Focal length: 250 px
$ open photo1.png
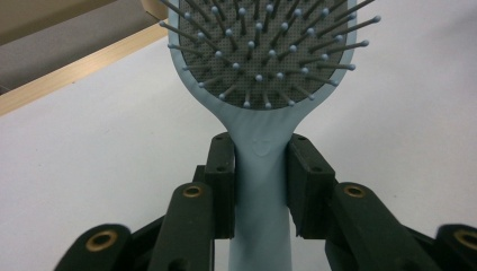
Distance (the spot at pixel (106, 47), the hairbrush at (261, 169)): 44 centimetres
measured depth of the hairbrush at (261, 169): 9 centimetres
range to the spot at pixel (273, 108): 9 centimetres
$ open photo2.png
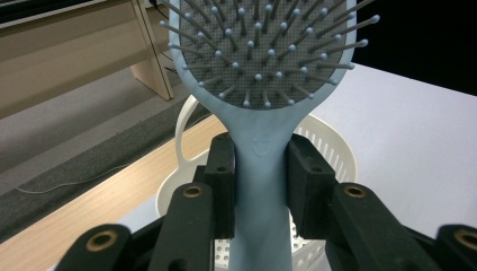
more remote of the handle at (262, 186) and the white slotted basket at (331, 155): The white slotted basket
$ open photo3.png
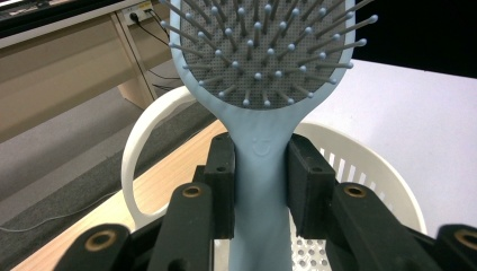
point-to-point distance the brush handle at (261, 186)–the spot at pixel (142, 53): 152 centimetres
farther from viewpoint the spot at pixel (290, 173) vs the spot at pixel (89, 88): The spot at pixel (89, 88)
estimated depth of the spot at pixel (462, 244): 6 centimetres
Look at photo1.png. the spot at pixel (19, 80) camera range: 154 centimetres
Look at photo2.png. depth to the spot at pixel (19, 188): 124 centimetres
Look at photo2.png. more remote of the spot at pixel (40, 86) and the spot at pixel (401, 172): The spot at pixel (40, 86)
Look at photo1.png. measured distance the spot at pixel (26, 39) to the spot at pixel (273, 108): 255 centimetres
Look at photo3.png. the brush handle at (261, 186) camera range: 9 centimetres
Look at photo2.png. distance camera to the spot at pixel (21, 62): 108 centimetres
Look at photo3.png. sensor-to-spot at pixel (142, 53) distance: 141 centimetres
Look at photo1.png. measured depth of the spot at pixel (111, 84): 31 centimetres
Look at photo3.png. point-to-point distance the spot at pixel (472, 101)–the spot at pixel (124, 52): 144 centimetres
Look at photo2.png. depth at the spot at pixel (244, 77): 9 centimetres
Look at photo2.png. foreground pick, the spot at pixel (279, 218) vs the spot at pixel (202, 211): The spot at pixel (202, 211)
